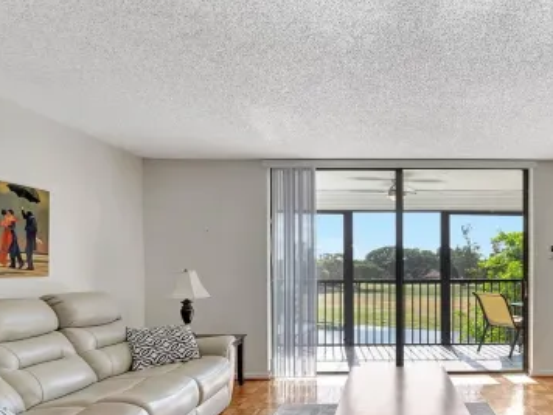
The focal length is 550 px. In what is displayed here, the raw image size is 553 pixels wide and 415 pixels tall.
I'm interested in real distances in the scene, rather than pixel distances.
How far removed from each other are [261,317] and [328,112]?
2504mm

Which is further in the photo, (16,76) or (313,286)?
(313,286)

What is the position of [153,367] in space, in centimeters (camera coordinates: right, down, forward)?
(-80, 114, 408)

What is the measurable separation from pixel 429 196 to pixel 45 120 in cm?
400

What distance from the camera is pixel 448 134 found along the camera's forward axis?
4094 mm

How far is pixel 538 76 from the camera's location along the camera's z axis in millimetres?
2761

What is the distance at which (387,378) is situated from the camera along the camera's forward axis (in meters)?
3.42

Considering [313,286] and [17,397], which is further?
[313,286]

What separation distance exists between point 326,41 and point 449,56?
1.95ft

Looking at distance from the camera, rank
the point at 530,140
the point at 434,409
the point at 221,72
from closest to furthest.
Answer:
the point at 434,409
the point at 221,72
the point at 530,140

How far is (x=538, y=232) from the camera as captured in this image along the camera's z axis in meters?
4.95

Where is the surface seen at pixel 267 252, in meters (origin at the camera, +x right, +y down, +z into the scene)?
(-0.02, 0.46, 5.54)

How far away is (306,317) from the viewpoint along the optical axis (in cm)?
540

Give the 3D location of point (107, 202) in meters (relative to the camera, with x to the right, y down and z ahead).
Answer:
(-1.31, -0.01, 5.14)

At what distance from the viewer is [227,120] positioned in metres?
4.09

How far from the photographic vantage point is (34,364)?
344 centimetres

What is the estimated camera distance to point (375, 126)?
4.00 metres

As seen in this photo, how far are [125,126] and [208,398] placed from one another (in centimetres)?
208

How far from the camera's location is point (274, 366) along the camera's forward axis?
5459 millimetres

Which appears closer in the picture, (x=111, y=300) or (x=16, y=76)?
(x=16, y=76)

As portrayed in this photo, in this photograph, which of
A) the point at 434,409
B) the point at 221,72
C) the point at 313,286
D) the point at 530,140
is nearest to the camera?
the point at 434,409

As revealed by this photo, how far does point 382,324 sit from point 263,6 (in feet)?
16.3

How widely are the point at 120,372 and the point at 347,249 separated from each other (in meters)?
2.91
